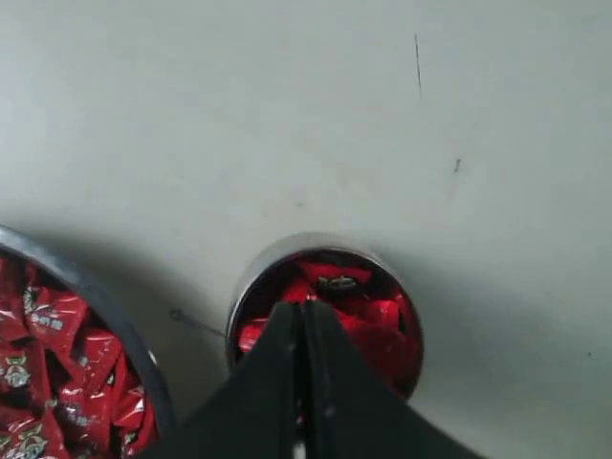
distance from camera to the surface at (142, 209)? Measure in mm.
233 mm
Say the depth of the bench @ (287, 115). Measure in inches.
9.4 in
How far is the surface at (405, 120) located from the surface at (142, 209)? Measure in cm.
14.0 cm
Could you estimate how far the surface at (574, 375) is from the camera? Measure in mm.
240 mm
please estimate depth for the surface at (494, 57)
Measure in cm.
24.5 cm
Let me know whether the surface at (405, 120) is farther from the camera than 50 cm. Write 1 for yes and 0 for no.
0
